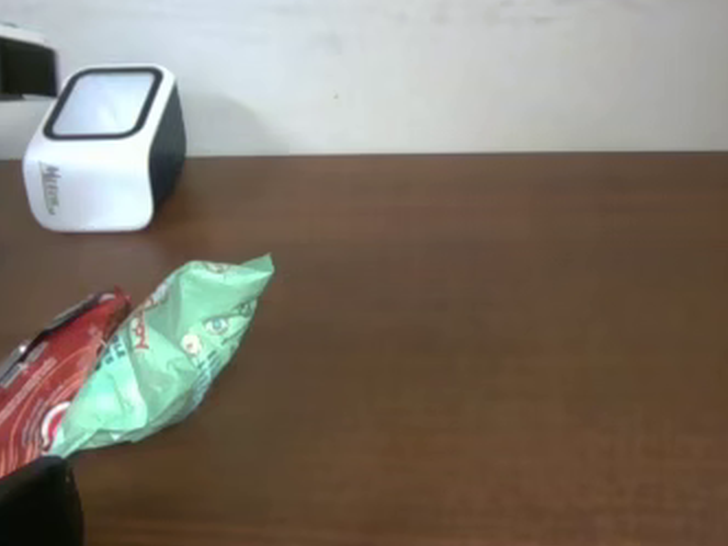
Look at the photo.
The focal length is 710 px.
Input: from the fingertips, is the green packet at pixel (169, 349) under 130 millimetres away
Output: nope
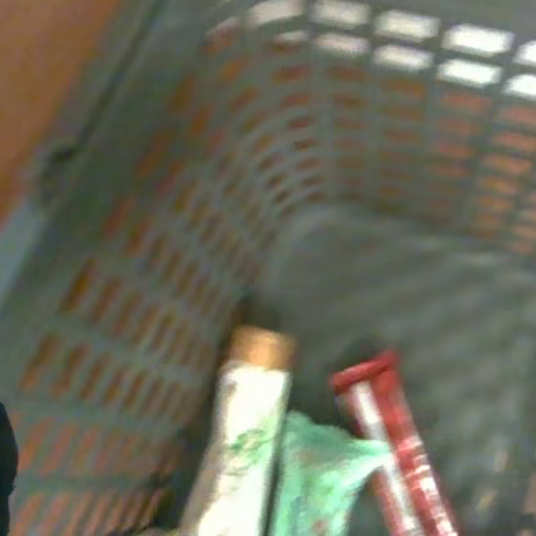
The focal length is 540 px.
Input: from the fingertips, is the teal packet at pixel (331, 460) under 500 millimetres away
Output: yep
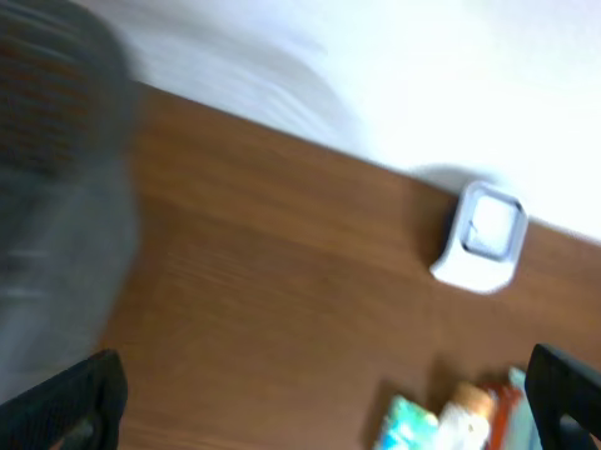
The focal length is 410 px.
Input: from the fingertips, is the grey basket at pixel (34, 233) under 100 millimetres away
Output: nope
